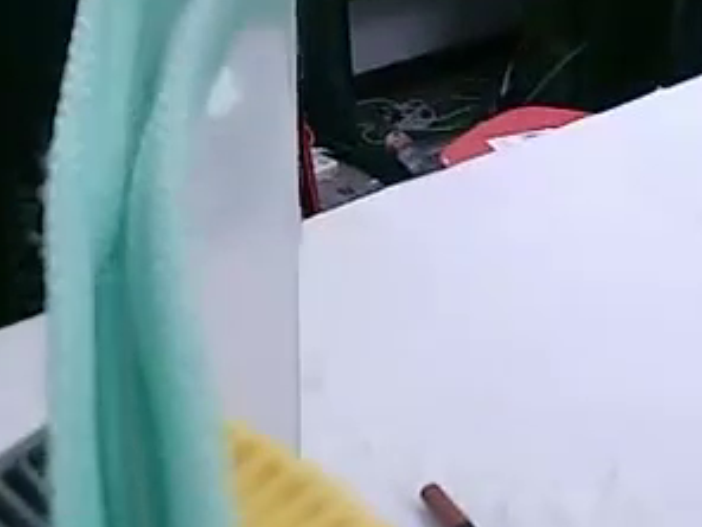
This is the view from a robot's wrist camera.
Work out whether the surface at 506,91 or the surface at 371,214 is the more distant one.
Answer:
My answer is the surface at 506,91.
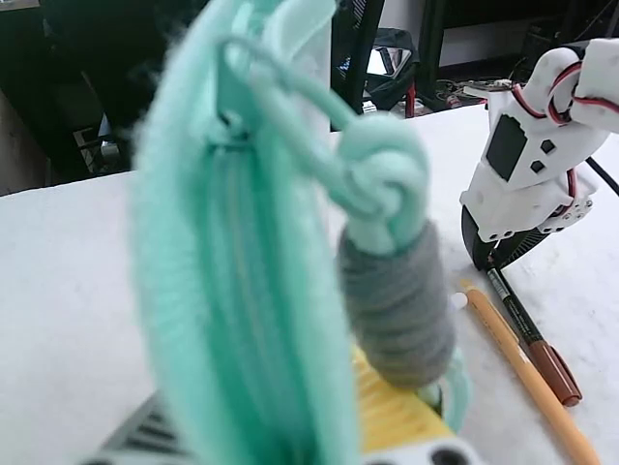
Work out whether the surface at 520,268 or the surface at 548,71 is the more distant one.
Answer:
My answer is the surface at 520,268.
